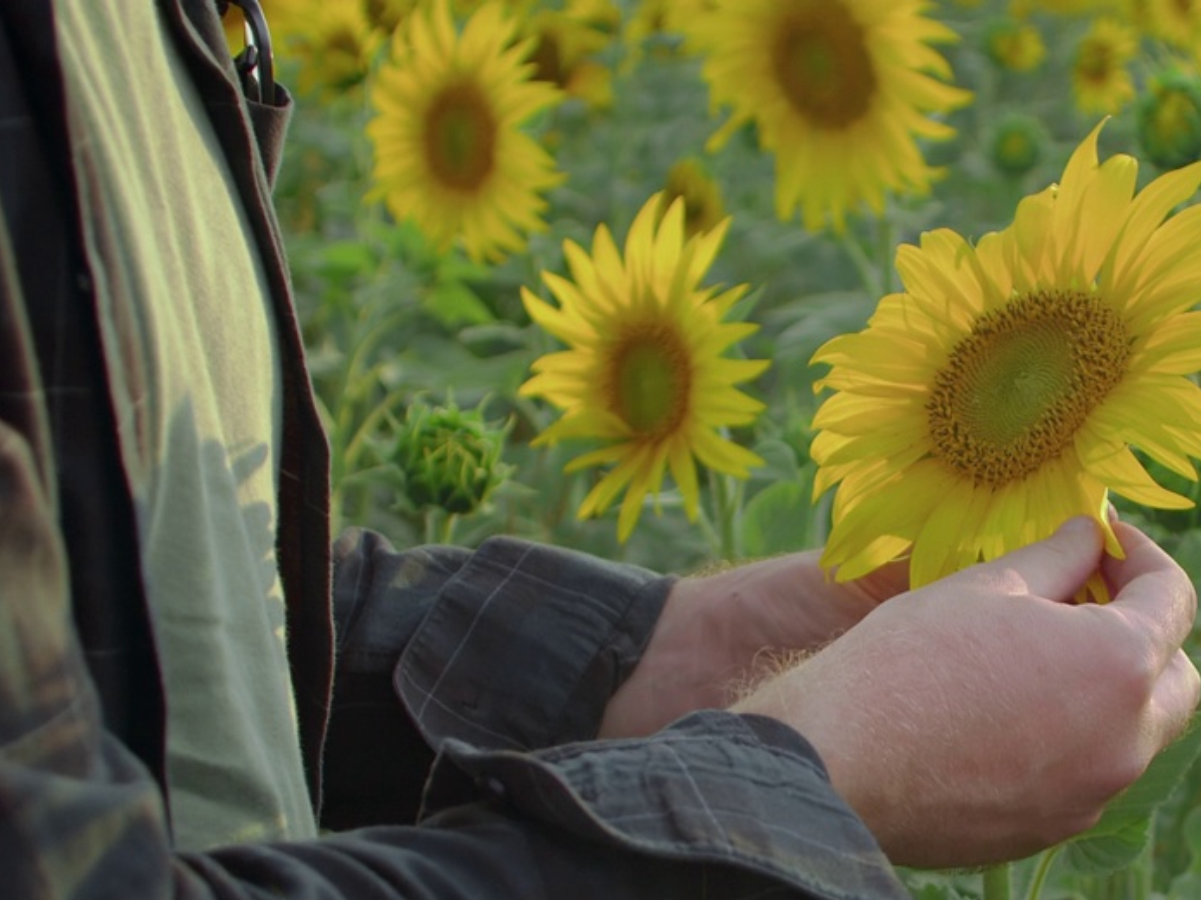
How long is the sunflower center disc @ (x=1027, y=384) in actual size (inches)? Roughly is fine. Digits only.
3

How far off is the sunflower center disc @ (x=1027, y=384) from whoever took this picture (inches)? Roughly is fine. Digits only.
38

